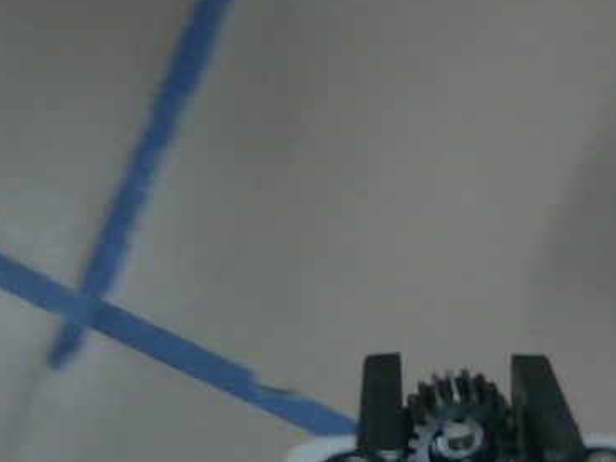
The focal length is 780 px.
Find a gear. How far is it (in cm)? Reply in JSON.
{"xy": [459, 442], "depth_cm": 13.5}
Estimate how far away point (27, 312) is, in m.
0.239
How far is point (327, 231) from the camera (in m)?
0.230
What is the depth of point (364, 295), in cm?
23.2
